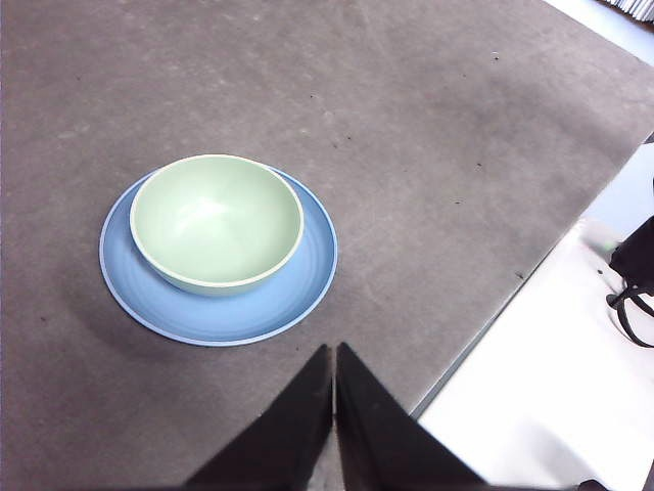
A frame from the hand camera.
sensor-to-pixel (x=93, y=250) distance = 408 mm
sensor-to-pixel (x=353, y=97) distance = 610 mm
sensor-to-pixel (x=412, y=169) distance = 551 mm
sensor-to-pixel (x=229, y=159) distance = 428 mm
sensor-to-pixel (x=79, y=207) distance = 430 mm
